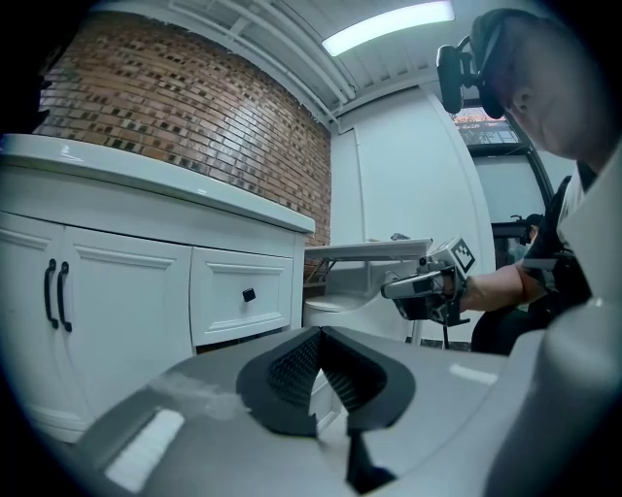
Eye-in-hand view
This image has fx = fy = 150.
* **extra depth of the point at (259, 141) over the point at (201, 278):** 23.2 inches
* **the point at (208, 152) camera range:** 24.6 inches
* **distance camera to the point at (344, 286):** 44.6 inches
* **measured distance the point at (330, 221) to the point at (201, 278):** 48.5 inches
